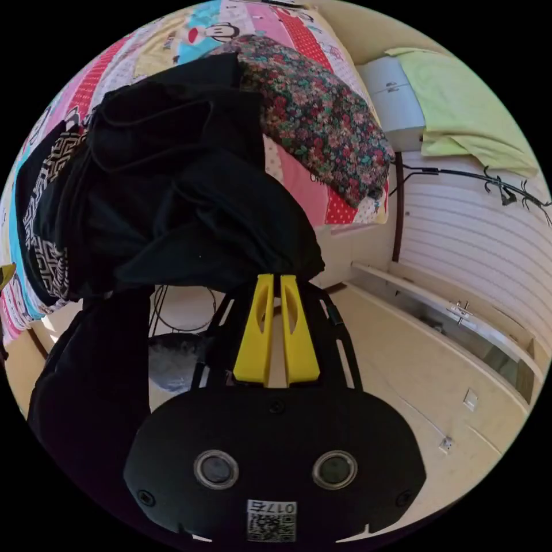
Measured from the camera, the spot at pixel (292, 422) is 1.6in away.
The distance from the spot at pixel (351, 413) to the spot at pixel (292, 422) is 0.8in.
From where the picture was taken, the spot at pixel (349, 400) is about 1.7in away.
